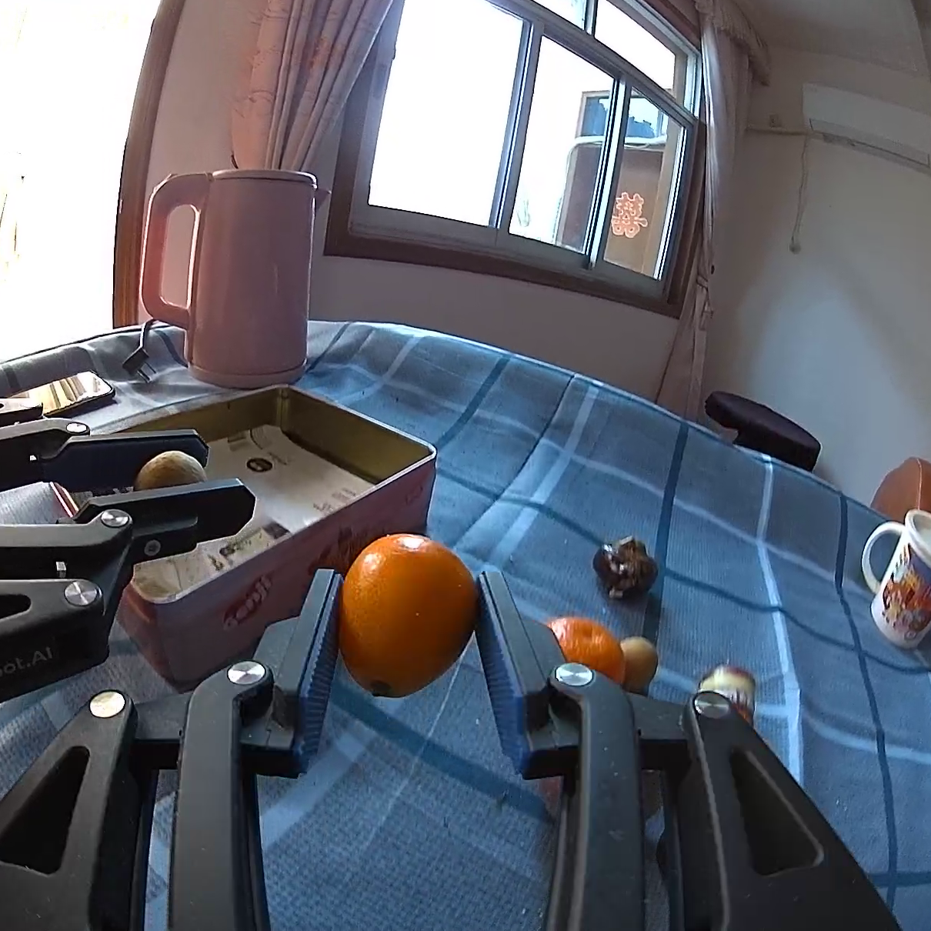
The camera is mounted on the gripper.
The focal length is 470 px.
Vertical direction of the pink kettle from the small orange at (409, 595) in the frame: up
Moving the small orange at (409, 595) over to the pink kettle requires a horizontal shift in the frame to the left.
Against the small orange at (409, 595), in depth from the camera, the pink kettle is farther.
